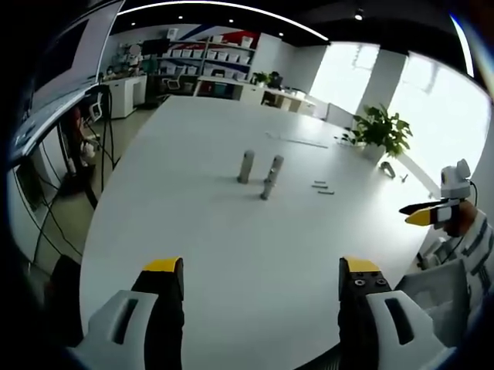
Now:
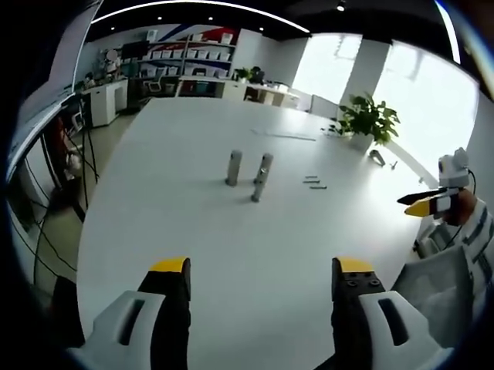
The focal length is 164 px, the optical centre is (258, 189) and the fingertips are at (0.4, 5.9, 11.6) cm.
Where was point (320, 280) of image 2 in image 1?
[323, 280]
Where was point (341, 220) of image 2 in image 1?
[346, 226]
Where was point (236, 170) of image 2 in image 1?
[248, 169]
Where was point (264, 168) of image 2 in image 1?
[274, 168]
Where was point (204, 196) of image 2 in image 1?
[215, 191]
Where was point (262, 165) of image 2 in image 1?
[273, 166]
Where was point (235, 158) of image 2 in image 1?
[247, 157]
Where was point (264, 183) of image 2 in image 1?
[273, 183]
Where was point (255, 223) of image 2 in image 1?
[262, 220]
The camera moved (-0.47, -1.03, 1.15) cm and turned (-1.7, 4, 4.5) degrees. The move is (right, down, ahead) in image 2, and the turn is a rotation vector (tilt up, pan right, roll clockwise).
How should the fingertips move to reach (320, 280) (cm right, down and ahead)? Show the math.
In image 1: (323, 280)
Lens distortion: too large to triangulate
Depth by eye ≈ 19.6 cm
Right of the camera ≈ 8.8 cm
Down from the camera ≈ 13.0 cm
From the fingertips = (right, down, depth) − fingertips = (8.8, 13.0, 19.6) − (0.4, 5.9, 11.6) = (8.4, 7.1, 8.0) cm
Would the fingertips close on that exact spot? no
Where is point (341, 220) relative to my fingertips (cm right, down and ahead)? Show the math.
In image 1: (346, 226)
Lens distortion: too large to triangulate
Depth by eye ≈ 30.5 cm
Right of the camera ≈ 17.1 cm
Down from the camera ≈ 6.6 cm
From the fingertips = (right, down, depth) − fingertips = (17.1, 6.6, 30.5) − (0.4, 5.9, 11.6) = (16.7, 0.7, 18.9) cm
Would the fingertips close on that exact spot? no
